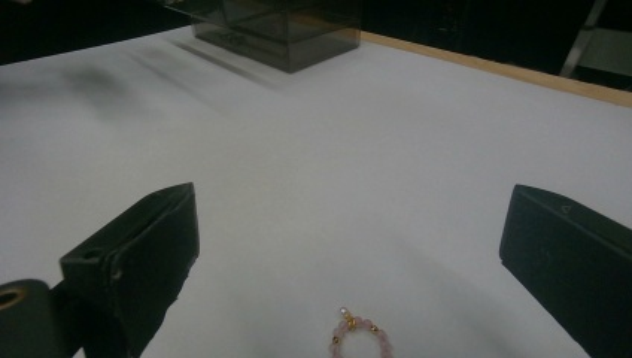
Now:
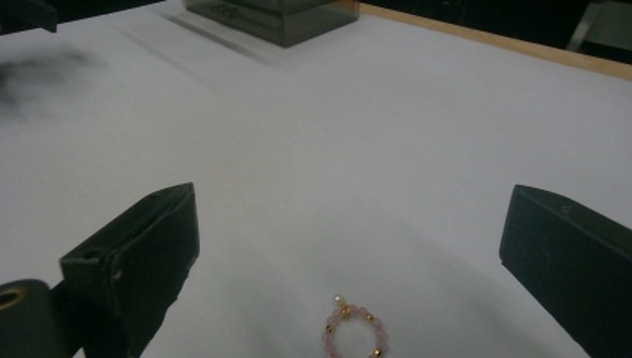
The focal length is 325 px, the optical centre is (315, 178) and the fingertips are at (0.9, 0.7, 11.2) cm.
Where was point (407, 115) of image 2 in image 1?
[406, 137]
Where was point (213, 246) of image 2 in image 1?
[217, 257]
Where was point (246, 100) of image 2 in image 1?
[252, 122]
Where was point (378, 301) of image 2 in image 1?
[382, 314]
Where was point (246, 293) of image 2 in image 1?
[252, 303]
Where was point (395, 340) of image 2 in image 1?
[399, 351]
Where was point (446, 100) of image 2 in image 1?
[443, 123]
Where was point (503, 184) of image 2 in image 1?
[499, 201]
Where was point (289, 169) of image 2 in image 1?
[292, 185]
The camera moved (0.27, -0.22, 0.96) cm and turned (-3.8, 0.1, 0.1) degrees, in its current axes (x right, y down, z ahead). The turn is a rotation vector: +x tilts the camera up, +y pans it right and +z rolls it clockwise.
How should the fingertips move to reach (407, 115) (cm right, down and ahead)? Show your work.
Match in image 1: (406, 137)
Lens distortion: small
With the camera's turn undone = (406, 137) rotated by (3.8, -0.1, -0.1) degrees = (406, 115)
Disparity in x = 406 - 407 = -1 px, too small to triangulate
Estimated depth ≈ 26.1 cm
Right of the camera = (x - centre x) * depth / focal length = (407 - 315) * 26.1 / 325 = 7.4 cm
Down from the camera = (y - centre y) * depth / focal length = (115 - 178) * 26.1 / 325 = -5.1 cm
Offset = (right, down, depth) - fingertips = (7.4, -5.1, 26.1) - (0.9, 0.7, 11.2) = (6.5, -5.8, 14.9) cm
Would closing now pinch that exact spot? no
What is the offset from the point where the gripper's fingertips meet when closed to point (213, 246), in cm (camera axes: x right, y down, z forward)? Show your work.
Match in image 1: (217, 257)
Lens distortion: small, but the shift is too small to rely on once the turn is undone
Estimated depth ≈ 17.4 cm
Right of the camera = (x - centre x) * depth / focal length = (213 - 315) * 17.4 / 325 = -5.5 cm
Down from the camera = (y - centre y) * depth / focal length = (246 - 178) * 17.4 / 325 = 3.6 cm
Offset = (right, down, depth) - fingertips = (-5.5, 3.6, 17.4) - (0.9, 0.7, 11.2) = (-6.4, 2.9, 6.2) cm
Would closing now pinch that exact spot? no
